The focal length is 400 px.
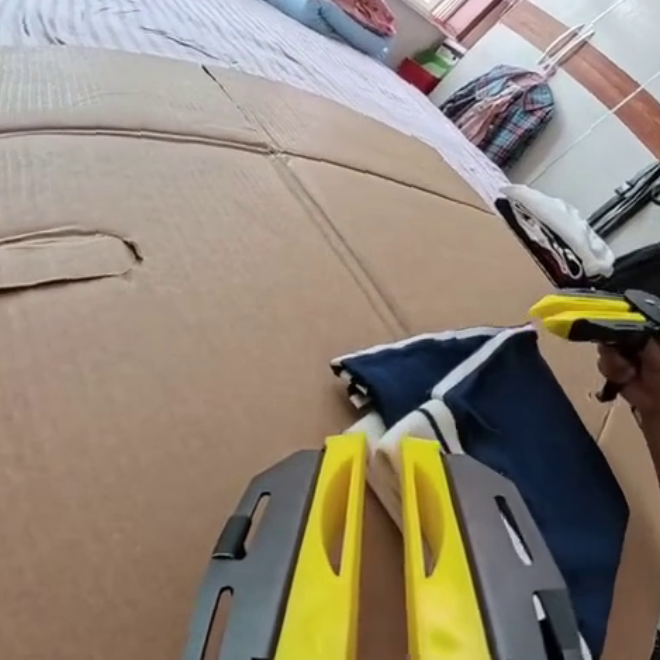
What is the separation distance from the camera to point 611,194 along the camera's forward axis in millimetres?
1889

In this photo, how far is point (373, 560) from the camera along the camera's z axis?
7.97 inches

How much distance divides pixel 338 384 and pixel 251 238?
0.496ft

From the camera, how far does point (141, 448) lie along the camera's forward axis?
0.183 meters

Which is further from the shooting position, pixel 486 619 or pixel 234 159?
pixel 234 159

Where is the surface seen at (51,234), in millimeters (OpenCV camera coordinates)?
(-188, -76, 237)

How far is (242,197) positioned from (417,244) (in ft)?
0.830

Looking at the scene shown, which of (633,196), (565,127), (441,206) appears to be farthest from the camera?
(565,127)

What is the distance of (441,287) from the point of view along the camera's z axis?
48.7cm

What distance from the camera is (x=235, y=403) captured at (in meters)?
0.230

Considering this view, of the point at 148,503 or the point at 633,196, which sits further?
the point at 633,196

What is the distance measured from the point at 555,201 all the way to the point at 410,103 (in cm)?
77.6

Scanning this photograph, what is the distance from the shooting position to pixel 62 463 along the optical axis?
0.516 feet

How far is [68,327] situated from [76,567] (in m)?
0.131

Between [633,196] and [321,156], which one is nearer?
[321,156]

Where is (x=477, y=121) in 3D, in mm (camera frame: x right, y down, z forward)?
(838, -1310, 2202)

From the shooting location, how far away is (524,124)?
6.864ft

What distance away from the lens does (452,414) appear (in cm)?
25.3

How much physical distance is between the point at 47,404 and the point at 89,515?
61 millimetres

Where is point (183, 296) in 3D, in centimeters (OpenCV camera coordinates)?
(-9.8, -2.6, 26.3)

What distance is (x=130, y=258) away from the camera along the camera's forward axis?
260 mm

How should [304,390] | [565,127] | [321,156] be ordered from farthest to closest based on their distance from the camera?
[565,127] > [321,156] > [304,390]

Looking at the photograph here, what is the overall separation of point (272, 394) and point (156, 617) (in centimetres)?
14.6
